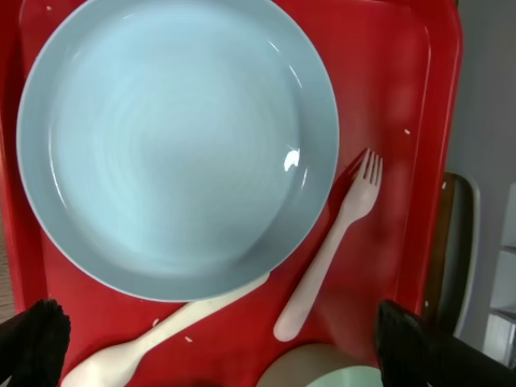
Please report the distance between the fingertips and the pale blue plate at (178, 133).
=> about 0.138 m
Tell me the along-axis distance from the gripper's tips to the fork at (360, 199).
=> about 0.155 m
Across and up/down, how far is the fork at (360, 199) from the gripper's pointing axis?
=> right 0.102 m and down 0.042 m
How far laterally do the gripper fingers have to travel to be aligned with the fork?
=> right 0.102 m
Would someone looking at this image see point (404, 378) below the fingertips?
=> yes
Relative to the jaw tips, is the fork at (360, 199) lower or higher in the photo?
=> higher
